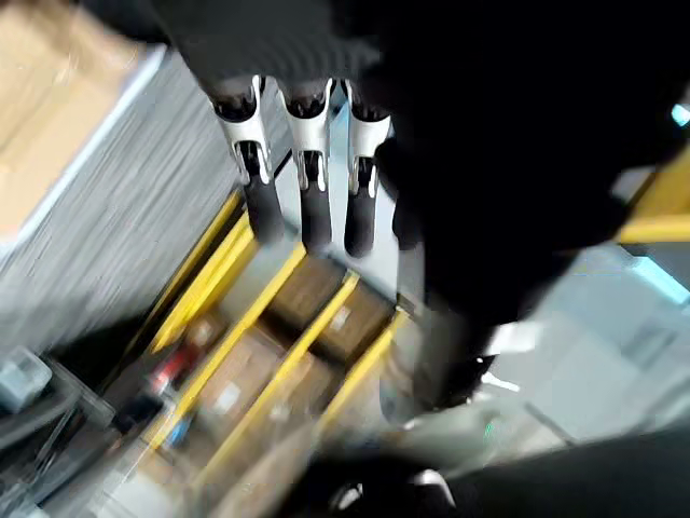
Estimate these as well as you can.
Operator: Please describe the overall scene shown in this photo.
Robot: The photo is a tilted, motion-blurred view in which a robotic hand with black and silver fingers appears at the top. Beyond it stands a rack with yellow bars holding brown boxes, in what seems to be a warehouse or workshop. Large dark shapes cover much of the upper right and part of the lower edge.
Operator: the depth at point <134, 190> in cm? No need to be exact. Answer in JSON.
Robot: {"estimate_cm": 117}
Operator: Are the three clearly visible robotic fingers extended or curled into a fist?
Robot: Extended
Operator: Give me the difference in range between point <368, 454> and the dark housing located at <519, 128>, the first being farther. Report lengths in cm. No need to be exact. Answer in JSON.
Robot: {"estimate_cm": 12}
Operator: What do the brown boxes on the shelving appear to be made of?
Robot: Cardboard
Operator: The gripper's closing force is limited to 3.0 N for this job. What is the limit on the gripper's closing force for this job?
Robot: 3.0 N
Operator: What's the camera depth reading for point <12, 311> in cm? No need to be exact. Answer in JSON.
Robot: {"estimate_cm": 104}
Operator: Measure how far the dark housing located at <519, 128> and point <494, 327> are from each other. Report lengths in cm. No need to be exact. Answer in JSON.
Robot: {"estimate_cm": 6}
